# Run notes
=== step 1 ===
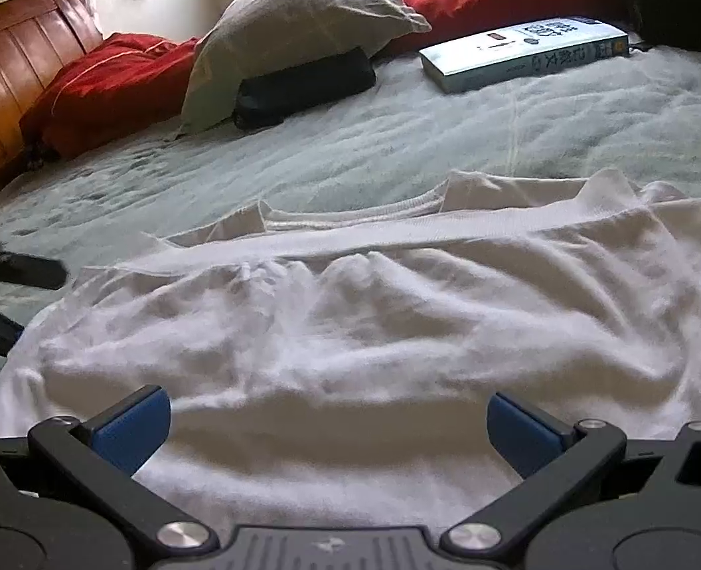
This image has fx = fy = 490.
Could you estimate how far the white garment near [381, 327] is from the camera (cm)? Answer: 23 centimetres
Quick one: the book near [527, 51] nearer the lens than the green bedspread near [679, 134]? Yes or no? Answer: no
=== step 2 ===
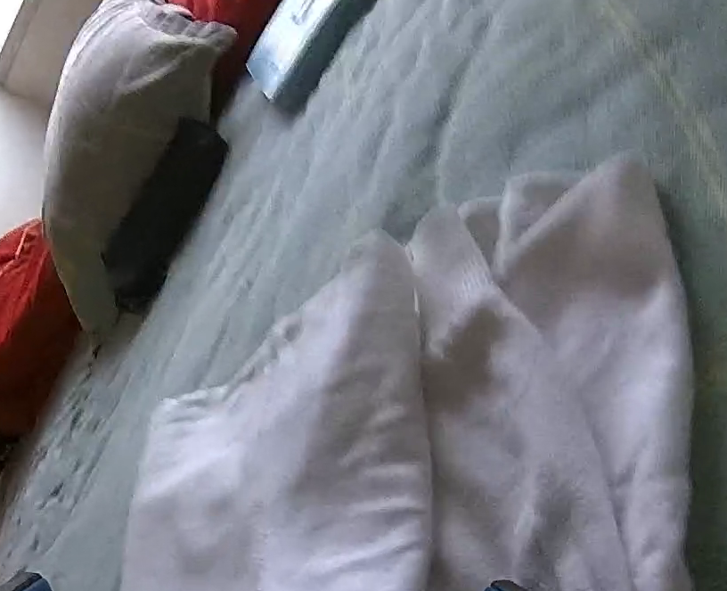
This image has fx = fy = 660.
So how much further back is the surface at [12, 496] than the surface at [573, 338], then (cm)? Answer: 86 centimetres
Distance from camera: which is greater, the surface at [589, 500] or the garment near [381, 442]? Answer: the garment near [381, 442]
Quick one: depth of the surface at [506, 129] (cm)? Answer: 25 centimetres
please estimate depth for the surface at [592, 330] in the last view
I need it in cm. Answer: 16 centimetres
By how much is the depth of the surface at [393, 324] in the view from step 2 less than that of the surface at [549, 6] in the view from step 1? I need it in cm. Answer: 48 centimetres
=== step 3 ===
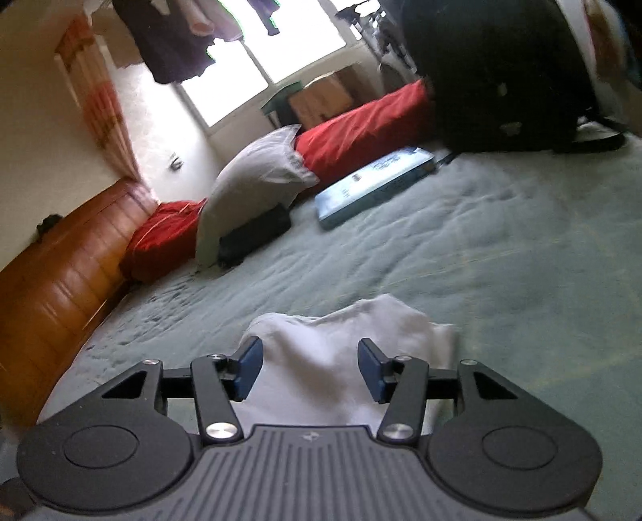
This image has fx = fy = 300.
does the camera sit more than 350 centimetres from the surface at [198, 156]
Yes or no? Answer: no
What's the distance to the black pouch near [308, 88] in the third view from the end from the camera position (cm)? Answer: 67 centimetres
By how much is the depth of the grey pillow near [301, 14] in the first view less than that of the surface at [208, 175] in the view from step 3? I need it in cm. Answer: 175 centimetres
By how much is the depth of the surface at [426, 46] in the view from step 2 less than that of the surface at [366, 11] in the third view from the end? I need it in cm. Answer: 34 centimetres
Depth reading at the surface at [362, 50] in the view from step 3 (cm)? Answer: 182 centimetres
